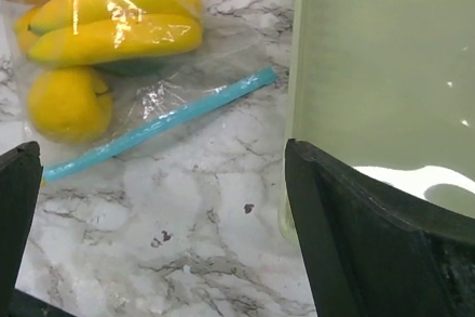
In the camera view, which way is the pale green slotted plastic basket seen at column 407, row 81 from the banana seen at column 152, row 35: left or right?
Right
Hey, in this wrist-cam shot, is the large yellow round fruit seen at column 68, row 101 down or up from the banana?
Down
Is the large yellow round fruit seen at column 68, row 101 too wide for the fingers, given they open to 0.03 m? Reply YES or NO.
YES
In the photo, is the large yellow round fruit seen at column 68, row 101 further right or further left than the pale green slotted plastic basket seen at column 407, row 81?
Left
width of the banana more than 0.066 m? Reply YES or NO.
NO
